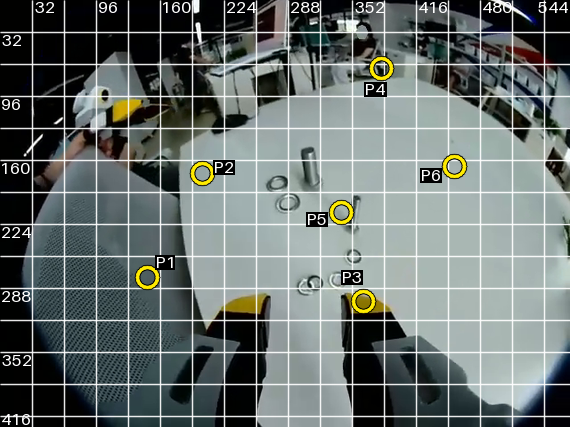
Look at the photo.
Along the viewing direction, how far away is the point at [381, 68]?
2.364 meters.
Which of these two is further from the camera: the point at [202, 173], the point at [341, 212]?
The point at [202, 173].
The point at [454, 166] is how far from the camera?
0.268 meters.
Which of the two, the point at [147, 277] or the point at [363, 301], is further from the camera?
The point at [147, 277].
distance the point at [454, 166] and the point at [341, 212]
0.273 meters.
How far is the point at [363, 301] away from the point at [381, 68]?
3.770 meters.
